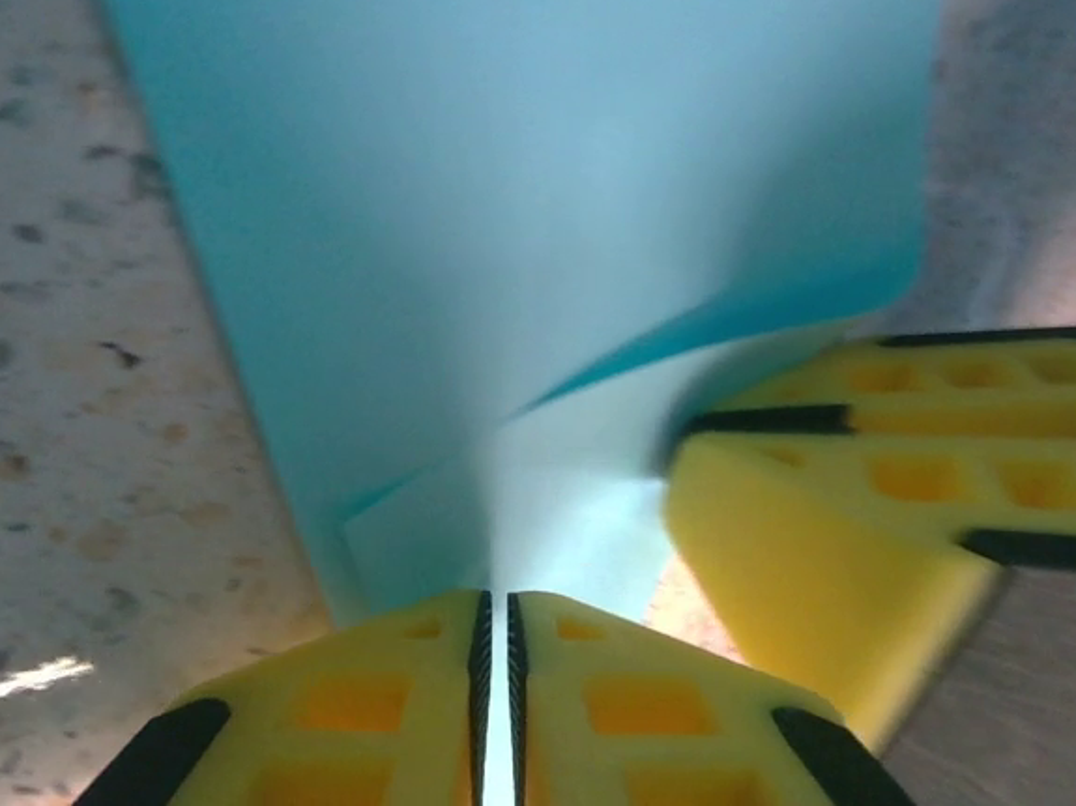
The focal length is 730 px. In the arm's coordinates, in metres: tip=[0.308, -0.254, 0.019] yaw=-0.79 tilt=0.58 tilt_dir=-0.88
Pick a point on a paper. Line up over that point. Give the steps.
Paper: pixel (509, 189)
Spot straight below the gripper: (473, 590)
Error right in the picture ≈ 0.005 m
Error up in the picture ≈ 0.054 m
Picture right, in the arm's axes = (cos(yaw), sin(yaw)) = (cos(-0.79), sin(-0.79)) = (0.704, -0.710)
Picture up, in the arm's axes = (-sin(yaw), cos(yaw)) = (0.710, 0.704)
Move = error right × picture right + error up × picture up = 0.005 × (0.704, -0.710) + 0.054 × (0.710, 0.704) = (0.042, 0.034) m
Target = tip + move = (0.308, -0.254) + (0.042, 0.034) = (0.350, -0.220) m
Distance to move = √(0.042² + 0.034²) = 0.054 m
Lined up to begin with (within 0.02 m)? 0.054 ≥ 0.02, so no
